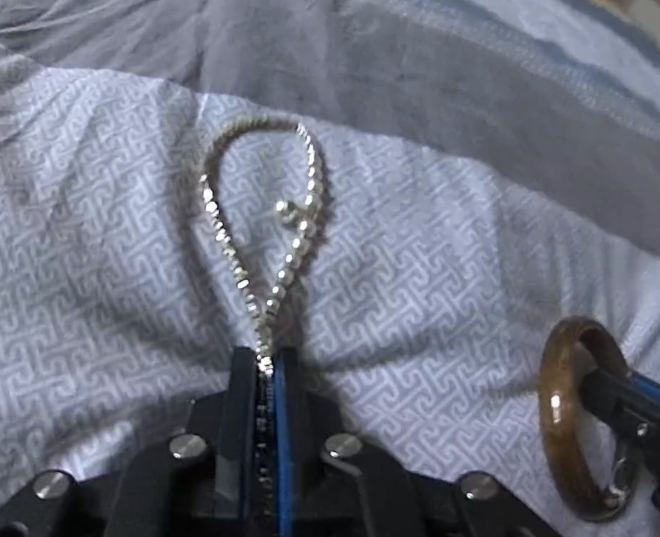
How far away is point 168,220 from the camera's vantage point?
11.8 cm

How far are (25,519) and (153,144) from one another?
0.117m

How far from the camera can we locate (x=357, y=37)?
21.8 cm

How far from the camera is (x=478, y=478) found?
0.074 m

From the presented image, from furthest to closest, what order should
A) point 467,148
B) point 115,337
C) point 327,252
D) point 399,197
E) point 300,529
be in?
point 467,148 > point 399,197 > point 327,252 > point 115,337 > point 300,529

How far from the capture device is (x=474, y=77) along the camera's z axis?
239 millimetres

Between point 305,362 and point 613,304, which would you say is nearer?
point 305,362

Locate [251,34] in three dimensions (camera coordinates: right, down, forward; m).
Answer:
(-0.036, -0.114, 0.191)

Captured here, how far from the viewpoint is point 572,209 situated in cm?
19.2

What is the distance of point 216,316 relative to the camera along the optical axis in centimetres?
10.9

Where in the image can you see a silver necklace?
(259,222)

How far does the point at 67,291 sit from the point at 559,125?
0.919 feet

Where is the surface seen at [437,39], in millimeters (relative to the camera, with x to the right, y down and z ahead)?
(76, -149, 259)

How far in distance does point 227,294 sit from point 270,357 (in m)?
0.020

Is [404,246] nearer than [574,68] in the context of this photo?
Yes

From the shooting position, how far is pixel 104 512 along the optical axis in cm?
6.2

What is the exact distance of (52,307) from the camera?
0.093 m
